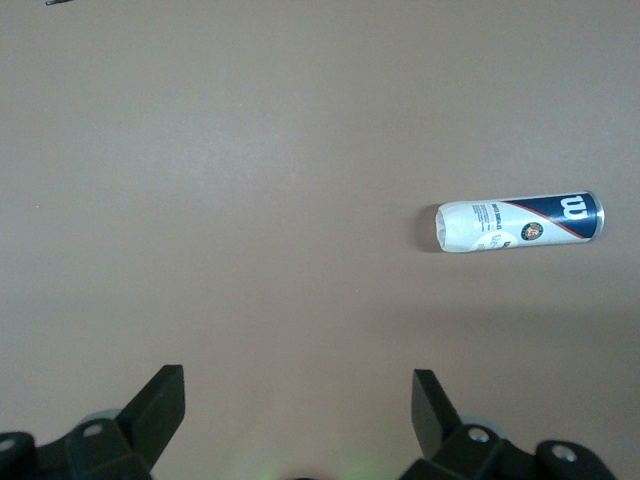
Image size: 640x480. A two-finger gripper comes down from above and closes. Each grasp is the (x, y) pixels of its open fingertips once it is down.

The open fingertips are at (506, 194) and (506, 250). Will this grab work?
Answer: Yes

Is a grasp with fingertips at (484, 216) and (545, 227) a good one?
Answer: No

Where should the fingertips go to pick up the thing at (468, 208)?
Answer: [[513, 191], [516, 252]]

